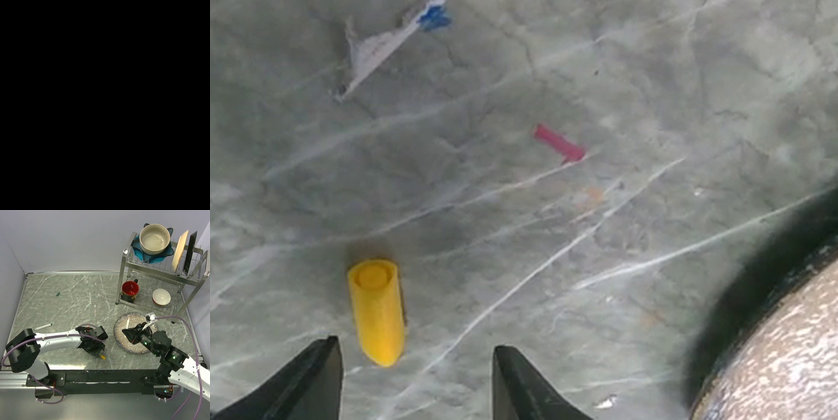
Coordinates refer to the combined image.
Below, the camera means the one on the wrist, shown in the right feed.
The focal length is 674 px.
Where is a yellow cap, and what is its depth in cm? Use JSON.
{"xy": [379, 311], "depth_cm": 17.1}
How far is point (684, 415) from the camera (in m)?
0.29
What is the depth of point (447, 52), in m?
0.13
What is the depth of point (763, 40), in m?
0.15
